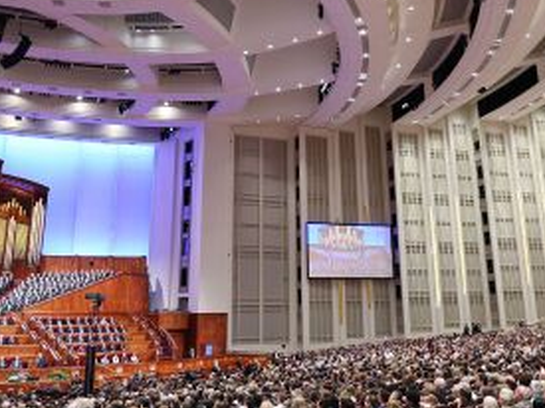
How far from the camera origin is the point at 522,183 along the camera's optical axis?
2875 cm

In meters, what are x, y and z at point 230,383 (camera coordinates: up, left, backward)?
(-3.71, 0.83, -12.92)

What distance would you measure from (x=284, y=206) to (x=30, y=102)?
10658mm

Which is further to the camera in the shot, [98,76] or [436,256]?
[436,256]

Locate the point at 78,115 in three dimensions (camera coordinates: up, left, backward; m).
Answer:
(3.50, 7.40, -22.87)

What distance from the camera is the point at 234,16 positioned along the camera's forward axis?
16.4 meters

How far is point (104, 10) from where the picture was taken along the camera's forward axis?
48.7ft

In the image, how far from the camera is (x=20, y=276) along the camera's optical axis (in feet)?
78.7

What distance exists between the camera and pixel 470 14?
57.4 feet

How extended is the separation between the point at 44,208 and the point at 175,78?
29.6 feet

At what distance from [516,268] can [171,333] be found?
634 inches

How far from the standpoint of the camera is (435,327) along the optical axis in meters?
25.2

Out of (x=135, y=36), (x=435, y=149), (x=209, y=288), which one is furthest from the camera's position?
(x=435, y=149)

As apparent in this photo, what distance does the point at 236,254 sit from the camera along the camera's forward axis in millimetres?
23763

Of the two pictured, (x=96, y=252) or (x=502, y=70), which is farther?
(x=96, y=252)

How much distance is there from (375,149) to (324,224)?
490 centimetres

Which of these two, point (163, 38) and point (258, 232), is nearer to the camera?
point (163, 38)

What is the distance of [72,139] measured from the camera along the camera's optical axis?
2576cm

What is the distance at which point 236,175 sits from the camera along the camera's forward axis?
24235mm

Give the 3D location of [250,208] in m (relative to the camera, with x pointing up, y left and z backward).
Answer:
(-0.09, 0.82, -24.22)

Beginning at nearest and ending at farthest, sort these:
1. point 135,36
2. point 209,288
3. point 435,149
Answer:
point 135,36
point 209,288
point 435,149

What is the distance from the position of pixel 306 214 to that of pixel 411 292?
18.6 ft

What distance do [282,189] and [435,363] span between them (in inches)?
489
